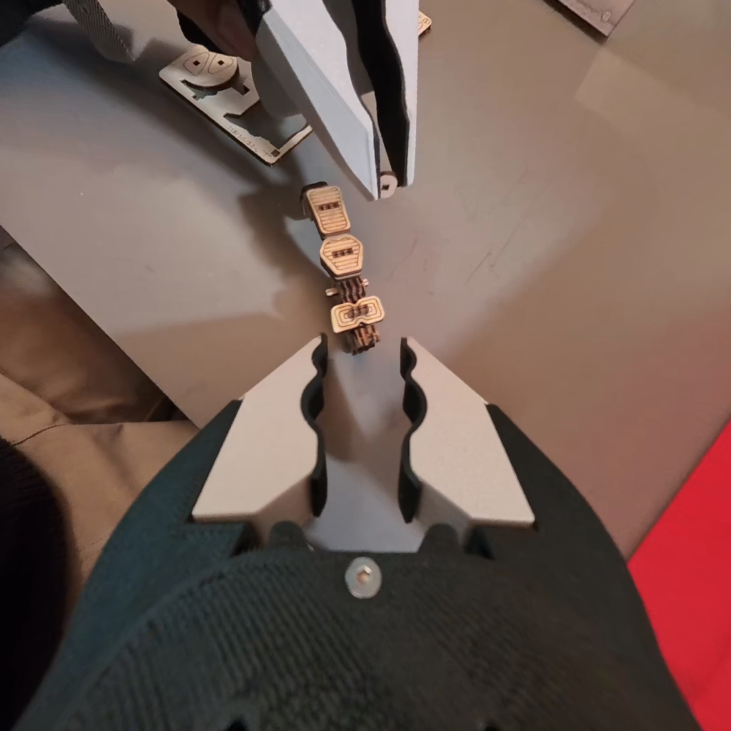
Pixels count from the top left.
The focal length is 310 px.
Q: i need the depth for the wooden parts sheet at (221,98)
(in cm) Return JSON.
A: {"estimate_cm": 18.6}
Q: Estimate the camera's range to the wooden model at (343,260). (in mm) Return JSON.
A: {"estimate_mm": 133}
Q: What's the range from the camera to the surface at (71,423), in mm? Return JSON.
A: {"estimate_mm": 234}
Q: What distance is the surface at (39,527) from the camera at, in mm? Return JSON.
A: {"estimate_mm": 184}
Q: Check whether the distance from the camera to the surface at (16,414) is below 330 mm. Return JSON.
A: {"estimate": true}
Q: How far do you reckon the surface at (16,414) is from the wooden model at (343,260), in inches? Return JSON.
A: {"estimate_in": 10.3}
